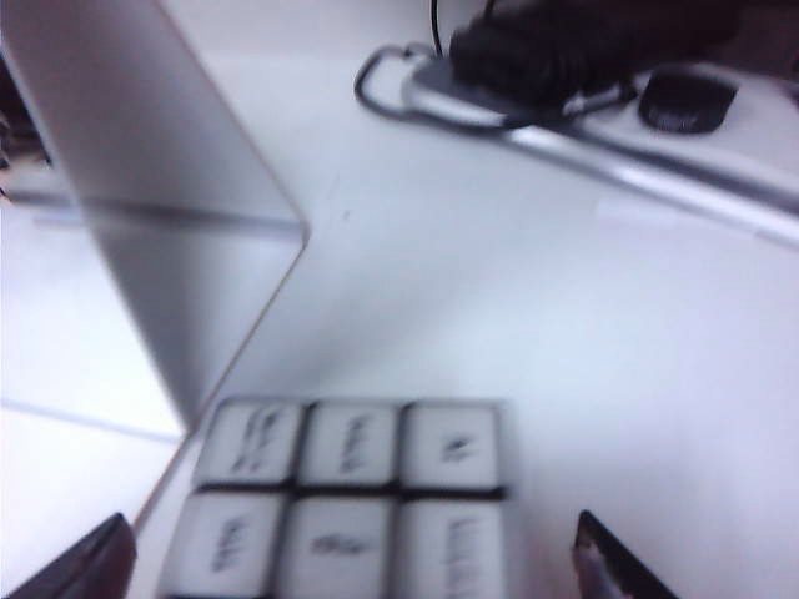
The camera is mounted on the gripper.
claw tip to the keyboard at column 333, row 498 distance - 0.5 centimetres
